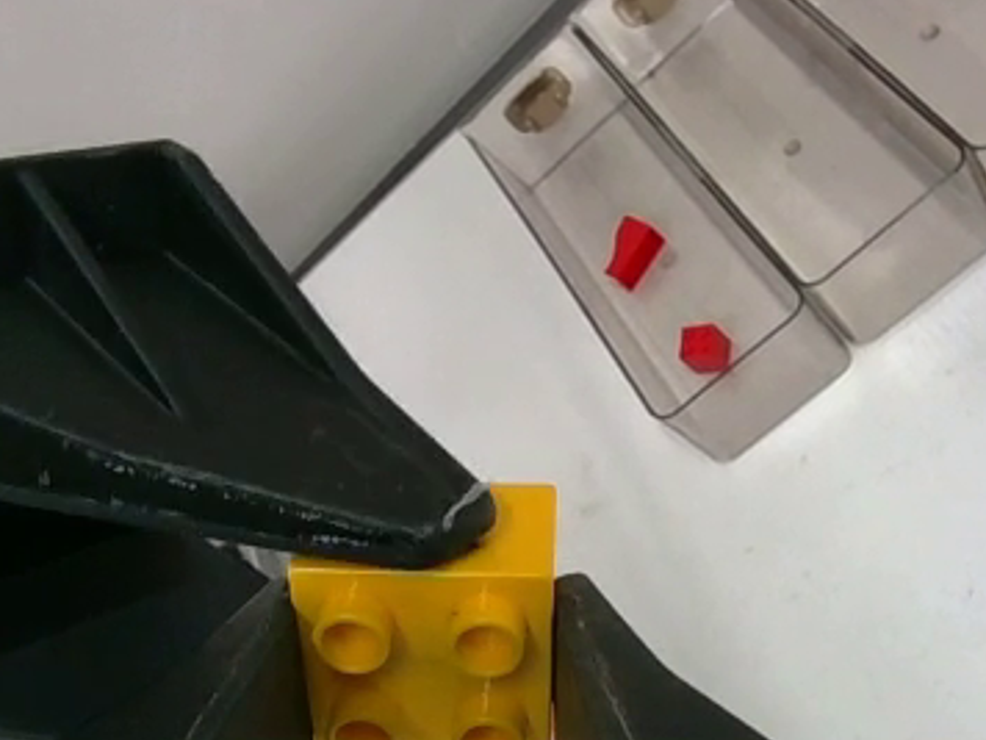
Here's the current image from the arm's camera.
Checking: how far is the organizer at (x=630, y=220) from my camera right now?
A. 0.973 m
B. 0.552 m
B

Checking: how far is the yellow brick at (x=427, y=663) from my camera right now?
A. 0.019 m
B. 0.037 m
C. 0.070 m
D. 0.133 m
D

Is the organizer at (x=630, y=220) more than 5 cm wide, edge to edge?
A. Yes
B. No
A

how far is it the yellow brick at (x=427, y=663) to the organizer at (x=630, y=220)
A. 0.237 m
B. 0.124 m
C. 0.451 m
C

